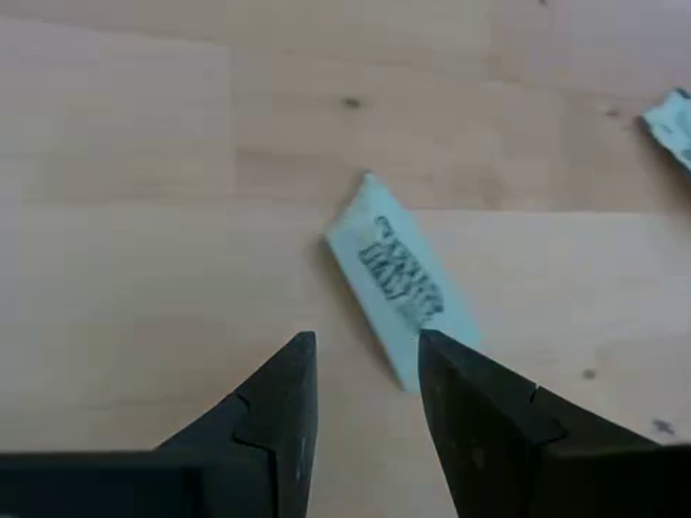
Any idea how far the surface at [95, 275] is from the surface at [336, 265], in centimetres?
6.2
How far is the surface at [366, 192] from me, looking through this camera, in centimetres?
14.0
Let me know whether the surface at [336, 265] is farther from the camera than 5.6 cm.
Yep.
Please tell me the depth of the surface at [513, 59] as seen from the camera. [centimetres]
17.7
